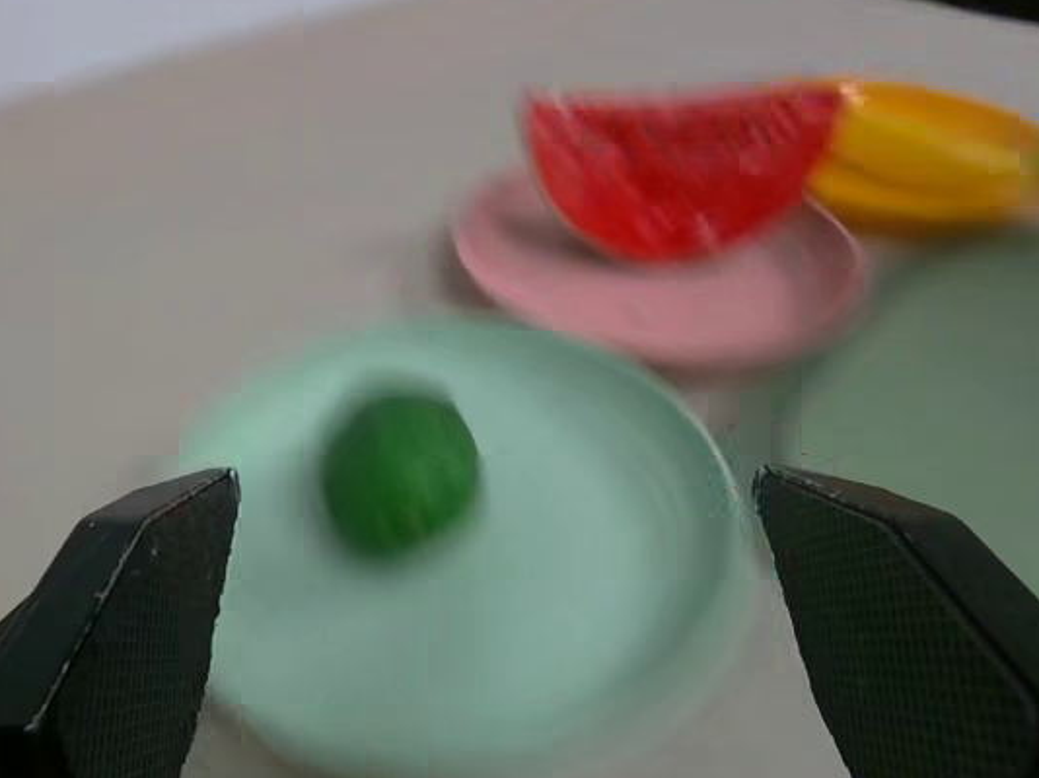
- width (the green fruit) (centimeters): 5
- width (the watermelon wedge) (centimeters): 7
- the watermelon wedge depth (from camera) (centimeters): 36
